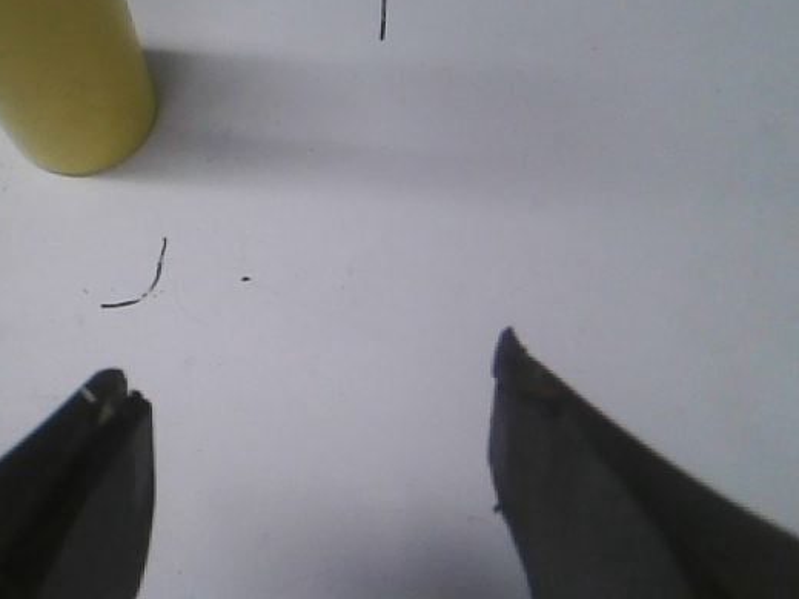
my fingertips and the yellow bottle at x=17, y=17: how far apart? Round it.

Approximately 6in

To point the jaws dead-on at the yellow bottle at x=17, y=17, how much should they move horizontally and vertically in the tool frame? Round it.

3in left / 2in up

